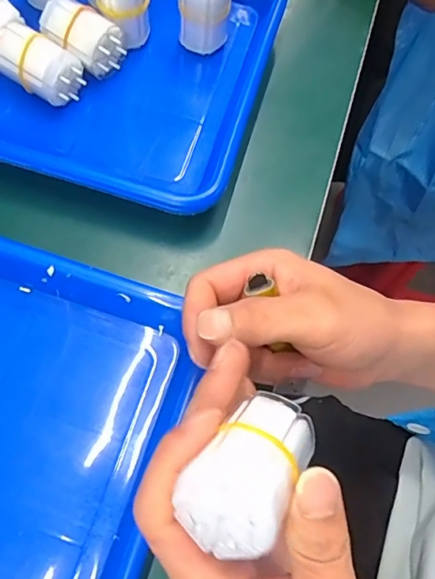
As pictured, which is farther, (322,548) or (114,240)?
(114,240)

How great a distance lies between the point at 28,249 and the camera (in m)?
0.313

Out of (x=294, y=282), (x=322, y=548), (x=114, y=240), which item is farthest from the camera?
(x=114, y=240)

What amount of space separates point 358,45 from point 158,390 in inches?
13.77

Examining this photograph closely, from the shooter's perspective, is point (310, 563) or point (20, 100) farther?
point (20, 100)

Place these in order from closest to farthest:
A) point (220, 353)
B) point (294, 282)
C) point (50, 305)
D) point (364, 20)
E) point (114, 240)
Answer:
point (220, 353)
point (294, 282)
point (50, 305)
point (114, 240)
point (364, 20)

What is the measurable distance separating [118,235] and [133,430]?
0.144m

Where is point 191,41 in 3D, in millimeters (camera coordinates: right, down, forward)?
(-22, -203, 413)

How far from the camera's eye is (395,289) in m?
0.994

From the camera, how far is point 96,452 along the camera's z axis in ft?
0.958

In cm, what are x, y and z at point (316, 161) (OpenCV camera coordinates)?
(7.6, -9.8, 38.9)

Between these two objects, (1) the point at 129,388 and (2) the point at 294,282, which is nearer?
(2) the point at 294,282

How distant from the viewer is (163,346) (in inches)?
12.65

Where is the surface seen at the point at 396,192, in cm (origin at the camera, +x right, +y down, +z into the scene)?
(26.4, -14.2, 75.2)

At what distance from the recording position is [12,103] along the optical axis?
39.0 centimetres

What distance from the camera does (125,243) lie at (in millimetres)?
363

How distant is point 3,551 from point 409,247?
0.754 meters

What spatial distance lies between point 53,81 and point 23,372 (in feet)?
0.697

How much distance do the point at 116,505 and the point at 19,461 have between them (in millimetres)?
65

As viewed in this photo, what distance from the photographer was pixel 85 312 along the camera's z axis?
1.074ft

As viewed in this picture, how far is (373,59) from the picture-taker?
0.720 metres

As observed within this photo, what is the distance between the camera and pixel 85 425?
11.74 inches

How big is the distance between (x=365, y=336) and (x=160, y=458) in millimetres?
123
